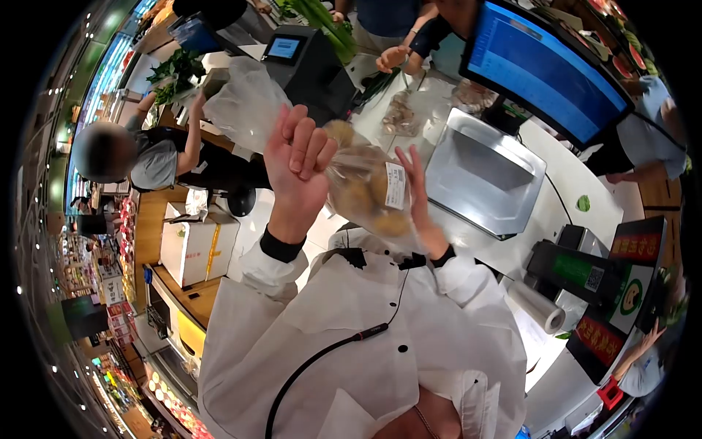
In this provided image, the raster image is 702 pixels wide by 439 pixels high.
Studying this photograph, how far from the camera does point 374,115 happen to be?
78.0 centimetres

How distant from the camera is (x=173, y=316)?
3.778 ft

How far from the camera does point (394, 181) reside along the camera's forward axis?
272 mm

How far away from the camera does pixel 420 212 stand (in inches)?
13.56

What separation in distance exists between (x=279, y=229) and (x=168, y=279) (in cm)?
193.5

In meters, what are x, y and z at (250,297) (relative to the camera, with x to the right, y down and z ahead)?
(-0.156, 0.108, 0.298)

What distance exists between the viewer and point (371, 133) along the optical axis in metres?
0.80

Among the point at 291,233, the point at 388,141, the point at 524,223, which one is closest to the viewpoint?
the point at 291,233

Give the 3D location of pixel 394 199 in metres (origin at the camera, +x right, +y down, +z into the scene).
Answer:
(0.047, -0.032, 0.268)

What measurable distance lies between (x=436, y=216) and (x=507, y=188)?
0.27 m

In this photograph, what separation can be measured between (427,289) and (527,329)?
0.65 metres

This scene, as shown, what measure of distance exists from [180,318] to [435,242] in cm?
167.0

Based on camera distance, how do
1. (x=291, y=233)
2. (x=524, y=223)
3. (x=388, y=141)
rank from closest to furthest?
(x=291, y=233) → (x=524, y=223) → (x=388, y=141)

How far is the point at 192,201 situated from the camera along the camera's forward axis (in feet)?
4.46

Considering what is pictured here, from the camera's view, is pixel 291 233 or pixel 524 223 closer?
pixel 291 233

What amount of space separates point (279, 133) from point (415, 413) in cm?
32.7

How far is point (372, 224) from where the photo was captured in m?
0.30

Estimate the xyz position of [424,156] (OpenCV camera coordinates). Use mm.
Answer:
(247, -246, 748)

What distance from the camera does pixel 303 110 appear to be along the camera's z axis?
0.735 ft

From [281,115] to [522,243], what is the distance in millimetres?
846

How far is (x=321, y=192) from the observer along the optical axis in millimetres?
256
